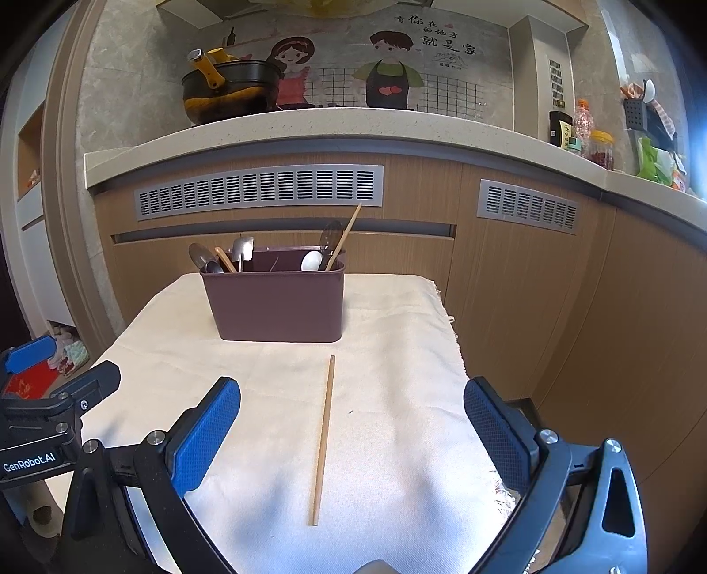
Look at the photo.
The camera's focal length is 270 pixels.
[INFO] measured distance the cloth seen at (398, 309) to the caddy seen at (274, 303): 19.3 cm
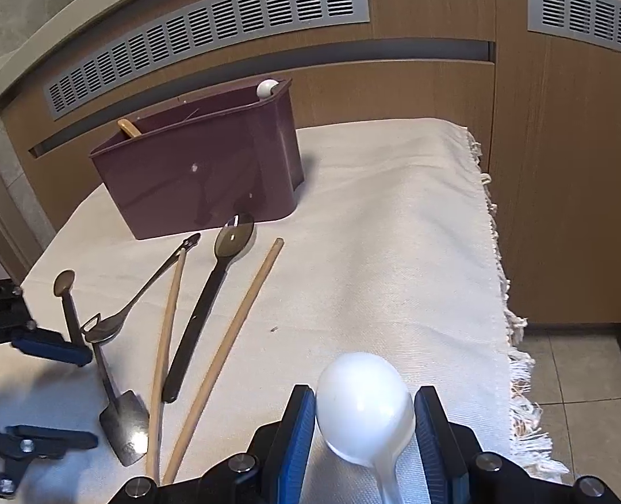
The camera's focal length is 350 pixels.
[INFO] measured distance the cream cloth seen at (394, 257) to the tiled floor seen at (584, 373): 71.0 cm
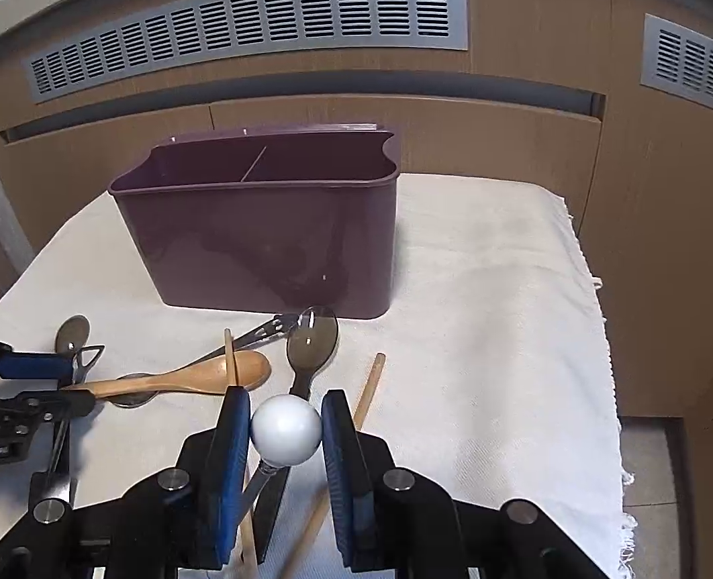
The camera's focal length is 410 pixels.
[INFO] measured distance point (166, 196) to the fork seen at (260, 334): 11.0 cm
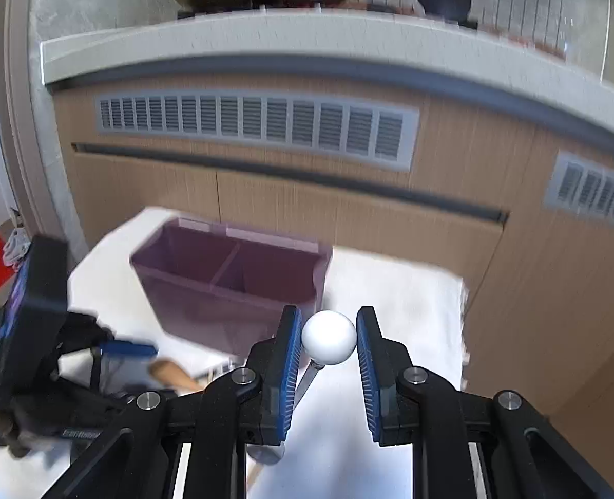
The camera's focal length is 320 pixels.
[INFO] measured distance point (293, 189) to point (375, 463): 36.4 cm
